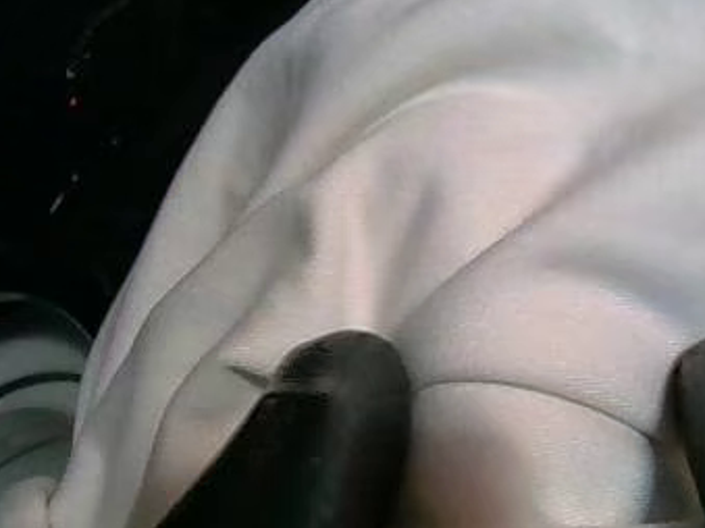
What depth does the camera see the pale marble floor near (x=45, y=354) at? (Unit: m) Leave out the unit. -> no pale marble floor in view
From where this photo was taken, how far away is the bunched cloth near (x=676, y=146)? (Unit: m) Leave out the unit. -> 0.100
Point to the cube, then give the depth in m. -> no cube visible
